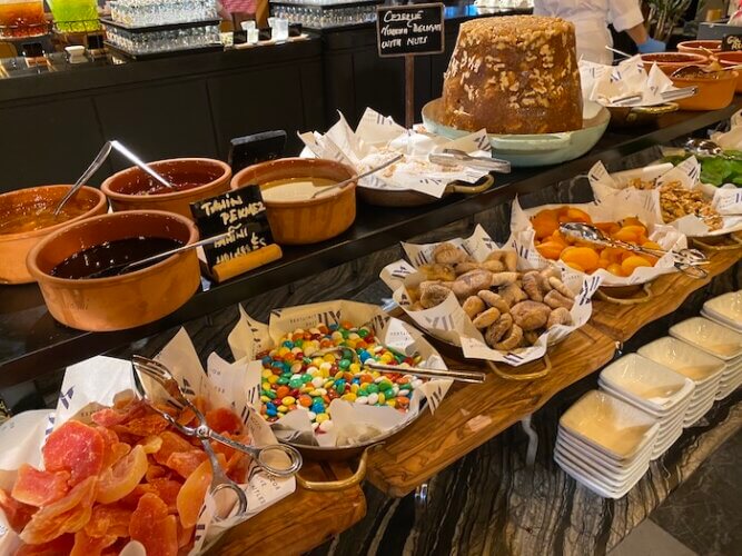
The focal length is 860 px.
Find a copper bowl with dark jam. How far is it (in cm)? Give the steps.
Location: (116, 288)
Endpoints: (38, 281), (196, 257)
Size in the image = √((196 − 38)² + (281 − 257)²) = 160 px
Actual size ≈ 18.4 cm
Distance from the camera = focal length × actual size / size in the image = 860 × 18.4 / 160 = 98.9 cm
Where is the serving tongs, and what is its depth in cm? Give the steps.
Location: (412, 369)
Endpoints: (312, 354), (483, 380)
Size in the image = √((483 − 312)² + (380 − 354)²) = 173 px
Actual size ≈ 23.9 cm
Distance from the camera = focal length × actual size / size in the image = 860 × 23.9 / 173 = 118.8 cm
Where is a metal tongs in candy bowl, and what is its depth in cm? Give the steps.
Location: (176, 399)
Endpoints: (131, 361), (289, 475)
Size in the image = √((289 − 131)² + (475 − 361)²) = 195 px
Actual size ≈ 24.7 cm
Distance from the camera = focal length × actual size / size in the image = 860 × 24.7 / 195 = 108.9 cm
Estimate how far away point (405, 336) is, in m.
1.260
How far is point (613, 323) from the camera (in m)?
1.372
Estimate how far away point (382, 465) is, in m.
1.120
